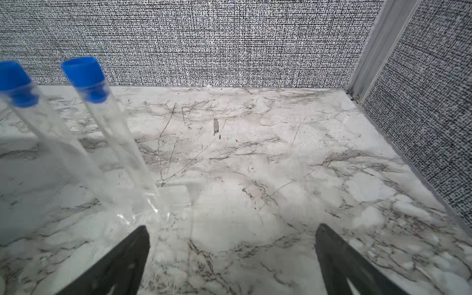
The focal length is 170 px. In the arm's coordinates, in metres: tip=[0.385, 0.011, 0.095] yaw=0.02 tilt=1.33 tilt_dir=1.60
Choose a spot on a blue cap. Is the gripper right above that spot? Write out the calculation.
Blue cap: pixel (82, 70)
Spot straight below the gripper: (229, 278)
Offset right in the picture ≈ -0.070 m
Offset up in the picture ≈ 0.045 m
Picture right, in the arm's axes = (cos(yaw), sin(yaw)) = (cos(0.02), sin(0.02)) = (1.000, 0.020)
Picture up, in the arm's axes = (-sin(yaw), cos(yaw)) = (-0.020, 1.000)
Move = offset right × picture right + offset up × picture up = -0.070 × (1.000, 0.020) + 0.045 × (-0.020, 1.000) = (-0.071, 0.044) m
New position = tip + move = (0.385, 0.011) + (-0.071, 0.044) = (0.314, 0.055) m
Length of the move = √((-0.071)² + 0.044²) = 0.084 m
Lined up (within 0.02 m)? 0.084 ≥ 0.02, so no
